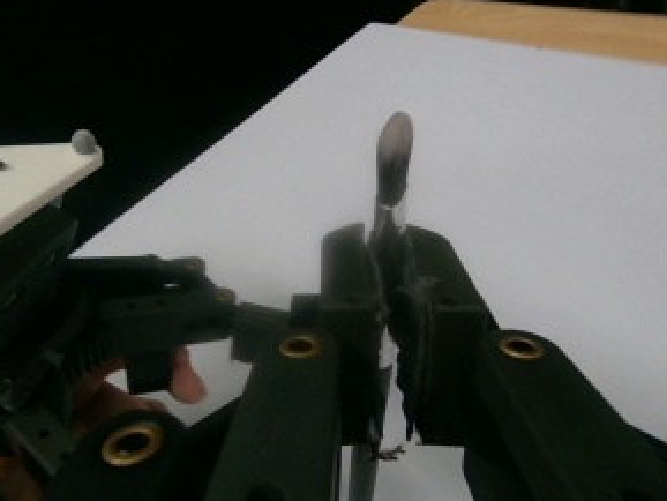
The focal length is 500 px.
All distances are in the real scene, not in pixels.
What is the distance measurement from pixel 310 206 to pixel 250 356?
0.192m

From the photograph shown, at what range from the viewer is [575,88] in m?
0.368

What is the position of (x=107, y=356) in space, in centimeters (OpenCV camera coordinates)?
(-8.1, 3.8, 18.0)

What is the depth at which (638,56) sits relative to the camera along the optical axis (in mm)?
400

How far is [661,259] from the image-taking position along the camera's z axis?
26.0 centimetres

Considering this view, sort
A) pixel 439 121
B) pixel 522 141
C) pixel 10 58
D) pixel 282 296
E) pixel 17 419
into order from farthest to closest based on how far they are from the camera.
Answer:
pixel 10 58 → pixel 439 121 → pixel 522 141 → pixel 282 296 → pixel 17 419

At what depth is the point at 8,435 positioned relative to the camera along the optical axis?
140mm

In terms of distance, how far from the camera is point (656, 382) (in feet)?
0.730

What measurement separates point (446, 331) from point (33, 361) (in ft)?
0.449

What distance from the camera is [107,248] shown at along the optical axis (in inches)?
16.51

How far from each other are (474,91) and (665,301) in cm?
22.6

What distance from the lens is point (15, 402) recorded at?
0.143 m

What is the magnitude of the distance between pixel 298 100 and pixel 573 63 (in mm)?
238

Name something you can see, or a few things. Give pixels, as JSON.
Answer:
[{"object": "brush", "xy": [393, 162]}]

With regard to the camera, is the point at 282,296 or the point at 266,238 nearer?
the point at 282,296

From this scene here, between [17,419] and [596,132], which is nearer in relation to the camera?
[17,419]

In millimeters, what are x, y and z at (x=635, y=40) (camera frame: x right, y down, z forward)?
(253, -176, 416)

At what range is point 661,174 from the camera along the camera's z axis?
29.4 cm
